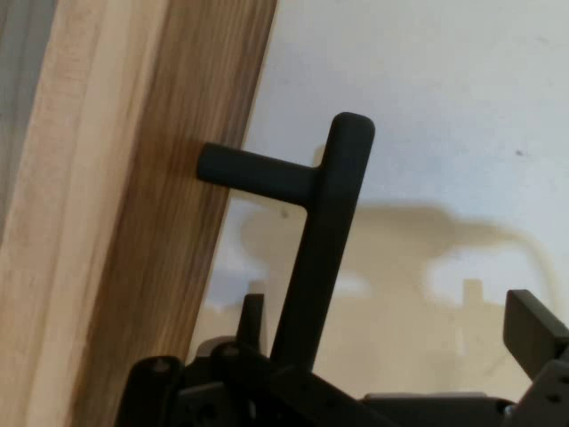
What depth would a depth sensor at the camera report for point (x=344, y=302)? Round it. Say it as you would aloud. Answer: twenty-five centimetres
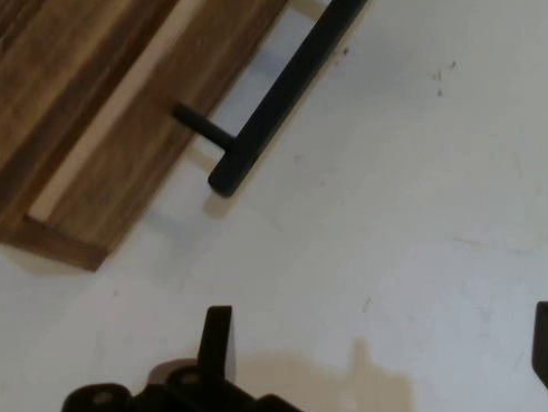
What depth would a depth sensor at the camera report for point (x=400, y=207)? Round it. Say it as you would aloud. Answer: forty-three centimetres
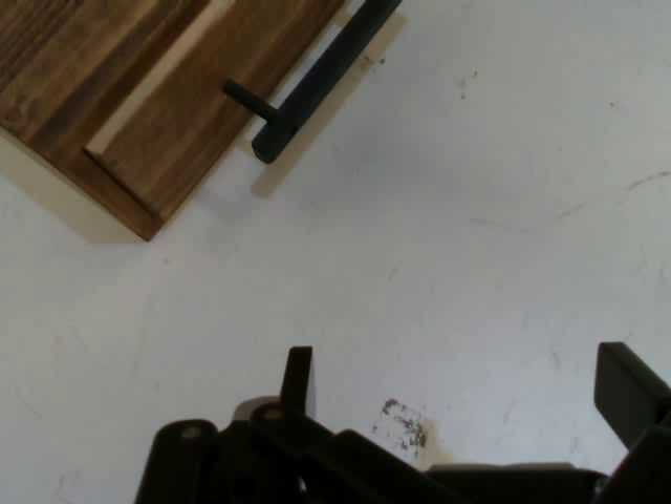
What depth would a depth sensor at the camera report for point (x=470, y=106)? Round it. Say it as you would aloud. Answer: forty-seven centimetres
